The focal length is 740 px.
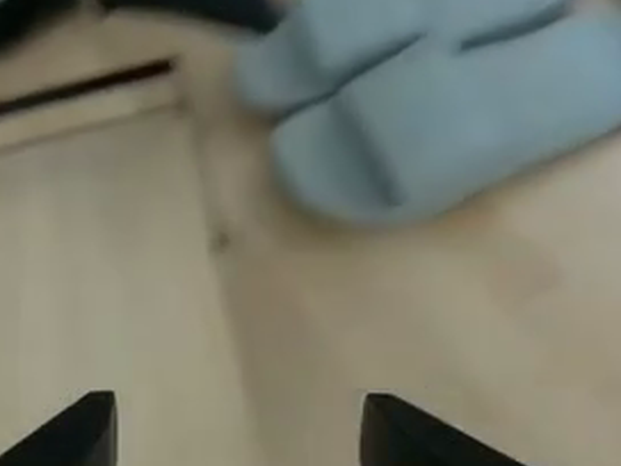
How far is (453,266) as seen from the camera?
492 mm

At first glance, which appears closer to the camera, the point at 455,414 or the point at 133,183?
the point at 133,183

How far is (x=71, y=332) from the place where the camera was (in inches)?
12.33

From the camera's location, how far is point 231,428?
0.958 feet

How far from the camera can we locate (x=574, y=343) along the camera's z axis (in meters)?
0.47

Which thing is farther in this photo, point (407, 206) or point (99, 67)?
point (99, 67)

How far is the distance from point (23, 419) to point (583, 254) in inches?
13.96

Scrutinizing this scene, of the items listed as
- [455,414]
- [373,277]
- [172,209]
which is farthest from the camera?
[373,277]

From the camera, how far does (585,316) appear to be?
18.68 inches

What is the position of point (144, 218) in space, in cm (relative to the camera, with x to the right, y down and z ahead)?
(-7.8, -0.7, 34.0)

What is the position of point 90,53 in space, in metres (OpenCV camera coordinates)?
(-0.179, -0.145, 0.590)

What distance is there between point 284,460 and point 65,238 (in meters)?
0.19

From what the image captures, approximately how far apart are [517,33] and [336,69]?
0.13m

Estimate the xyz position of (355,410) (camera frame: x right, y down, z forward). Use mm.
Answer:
(25, 106, 448)

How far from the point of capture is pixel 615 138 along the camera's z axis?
535 mm

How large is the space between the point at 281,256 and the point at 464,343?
0.415ft

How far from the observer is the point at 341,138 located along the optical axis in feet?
1.67

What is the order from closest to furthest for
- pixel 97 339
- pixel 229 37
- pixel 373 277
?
1. pixel 97 339
2. pixel 373 277
3. pixel 229 37

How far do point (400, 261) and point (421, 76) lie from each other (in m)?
0.12

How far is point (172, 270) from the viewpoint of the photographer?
1.072 ft

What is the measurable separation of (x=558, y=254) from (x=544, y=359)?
0.07m

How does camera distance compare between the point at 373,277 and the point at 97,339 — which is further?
the point at 373,277

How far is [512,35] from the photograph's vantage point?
21.84 inches
